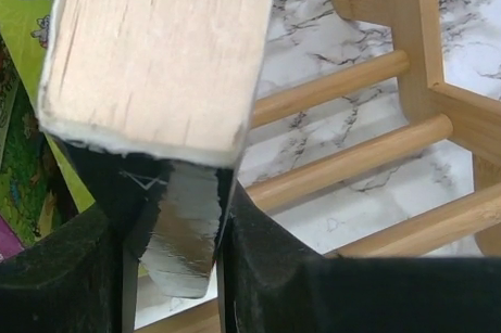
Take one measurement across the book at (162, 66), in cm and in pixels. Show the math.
True size ≈ 2.5 cm
Edge pixels: (48, 48), (256, 81)
Size in pixels = sqrt((256 - 48)^2 + (81 - 48)^2) = 211 px
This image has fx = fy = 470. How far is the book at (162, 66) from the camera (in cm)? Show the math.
Distance = focal length * true size / size in pixels = 470 * 2.5 / 211 = 5.6 cm
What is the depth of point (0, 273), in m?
0.072
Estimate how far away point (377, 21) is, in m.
0.299
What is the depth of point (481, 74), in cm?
32.0
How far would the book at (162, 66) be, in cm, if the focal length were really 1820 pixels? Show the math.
Distance = focal length * true size / size in pixels = 1820 * 2.5 / 211 = 21.6 cm
